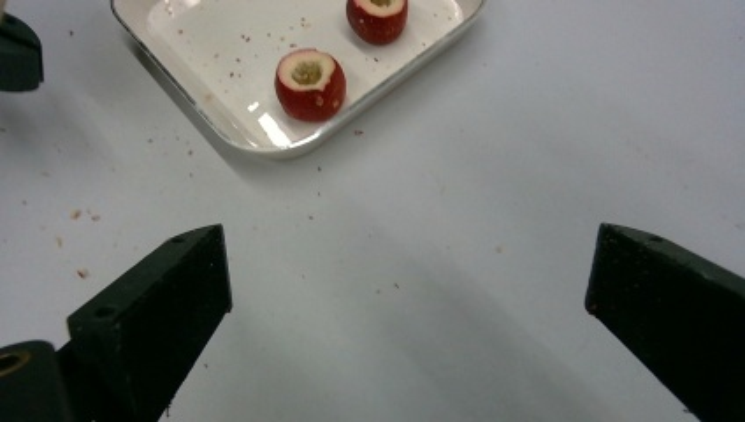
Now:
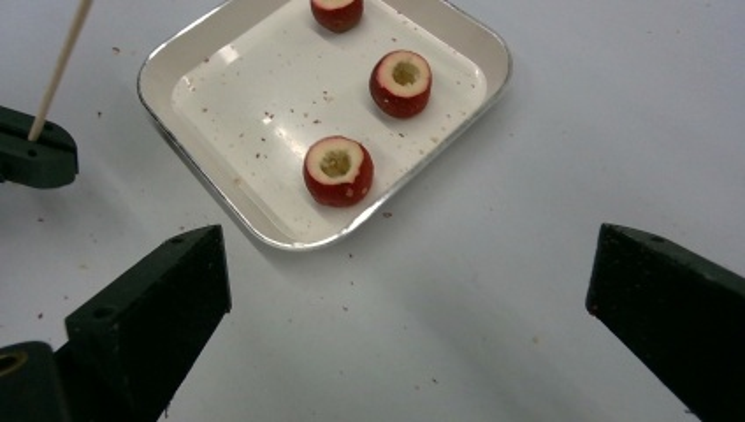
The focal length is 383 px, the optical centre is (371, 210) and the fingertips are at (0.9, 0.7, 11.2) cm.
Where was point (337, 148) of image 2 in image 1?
[309, 59]
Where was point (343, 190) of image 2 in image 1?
[313, 98]
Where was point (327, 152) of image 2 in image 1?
[300, 62]
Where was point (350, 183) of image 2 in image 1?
[320, 91]
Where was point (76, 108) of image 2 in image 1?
[47, 25]
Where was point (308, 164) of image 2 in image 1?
[279, 72]
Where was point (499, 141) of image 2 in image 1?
[473, 70]
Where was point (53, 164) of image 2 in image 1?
[13, 59]
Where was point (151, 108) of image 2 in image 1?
[125, 21]
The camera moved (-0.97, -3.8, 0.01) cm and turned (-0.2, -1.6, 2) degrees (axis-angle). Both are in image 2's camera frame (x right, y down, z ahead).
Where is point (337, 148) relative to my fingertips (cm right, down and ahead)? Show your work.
Match in image 1: (309, 59)
Lens distortion: small
Without the rotation = (309, 59) rotated by (0.2, 1.6, -2) degrees = (315, 60)
Shift in y = 60 − 148 = -88 px
Pixels from centre = 60 − 210 = -150 px
Depth = (focal length × move down − pixels from centre × move ahead) ÷ shift = (383 × (-3.8) − (-150) × 0.01) ÷ (-88) = (-1455.4 − (-1.5)) ÷ (-88) = -1453.9 ÷ (-88) = 16.5 cm
Right of the camera = (x − centre x) × depth ÷ focal length = (337 − 371) × 16.5 ÷ 383 = -1.5 cm
Down from the camera = (y − centre y) × depth ÷ focal length = (148 − 210) × 16.5 ÷ 383 = -2.7 cm
Offset = (right, down, depth) − fingertips = (-1.5, -2.7, 16.5) − (0.9, 0.7, 11.2) = (-2.4, -3.4, 5.3) cm
Would closing now pinch that exact spot? no
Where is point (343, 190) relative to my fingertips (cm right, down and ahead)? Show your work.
Match in image 1: (313, 98)
Lens distortion: small
Without the rotation = (313, 98) rotated by (0.2, 1.6, -2) degrees = (320, 99)
Shift in y = 99 − 190 = -91 px
Pixels from centre = 99 − 210 = -111 px
Depth = (focal length × move down − pixels from centre × move ahead) ÷ shift = (383 × (-3.8) − (-111) × 0.01) ÷ (-91) = (-1455.4 − (-1.11)) ÷ (-91) = -1454.29 ÷ (-91) = 16.0 cm
Right of the camera = (x − centre x) × depth ÷ focal length = (343 − 371) × 16.0 ÷ 383 = -1.2 cm
Down from the camera = (y − centre y) × depth ÷ focal length = (190 − 210) × 16.0 ÷ 383 = -0.8 cm
Offset = (right, down, depth) − fingertips = (-1.2, -0.8, 16.0) − (0.9, 0.7, 11.2) = (-2.1, -1.5, 4.8) cm
Would closing now pinch that exact spot? no
